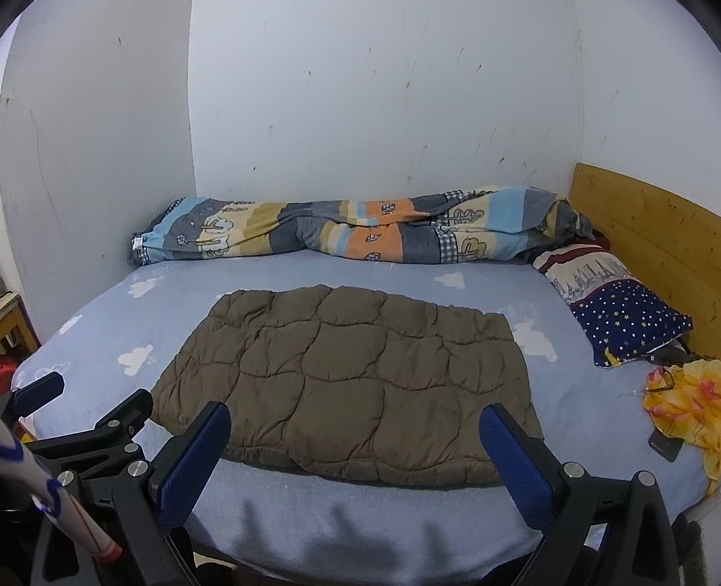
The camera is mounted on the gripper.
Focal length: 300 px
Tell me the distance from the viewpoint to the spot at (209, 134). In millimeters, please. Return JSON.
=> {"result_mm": 1227}
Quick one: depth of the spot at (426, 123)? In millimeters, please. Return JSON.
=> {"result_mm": 1154}
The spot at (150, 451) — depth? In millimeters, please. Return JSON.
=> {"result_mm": 321}
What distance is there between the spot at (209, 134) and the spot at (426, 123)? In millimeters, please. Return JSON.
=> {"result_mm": 1034}
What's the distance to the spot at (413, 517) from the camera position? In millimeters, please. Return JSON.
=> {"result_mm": 278}
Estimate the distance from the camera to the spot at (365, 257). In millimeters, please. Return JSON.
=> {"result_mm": 916}
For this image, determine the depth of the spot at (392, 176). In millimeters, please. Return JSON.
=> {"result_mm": 1288}
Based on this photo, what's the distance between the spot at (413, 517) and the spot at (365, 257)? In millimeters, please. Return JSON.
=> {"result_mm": 738}
